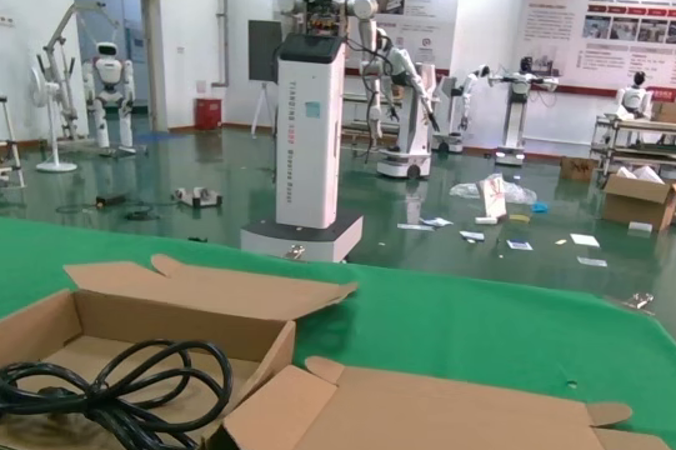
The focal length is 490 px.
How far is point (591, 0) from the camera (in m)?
6.161
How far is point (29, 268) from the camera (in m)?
0.683
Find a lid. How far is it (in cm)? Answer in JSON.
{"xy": [239, 286], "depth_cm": 65.6}
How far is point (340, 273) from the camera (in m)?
0.762
